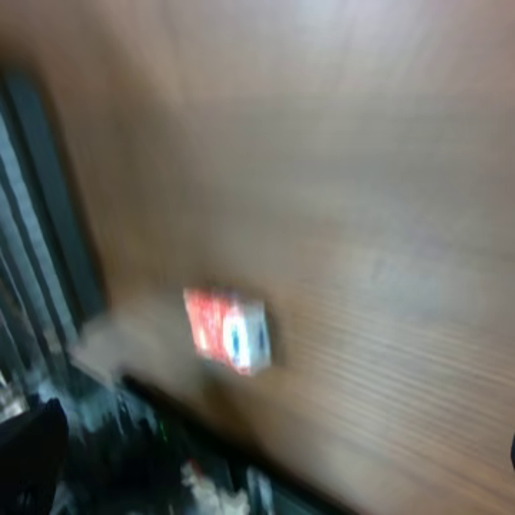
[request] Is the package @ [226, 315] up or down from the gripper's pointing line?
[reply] down
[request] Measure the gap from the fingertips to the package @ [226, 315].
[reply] 28.2 cm
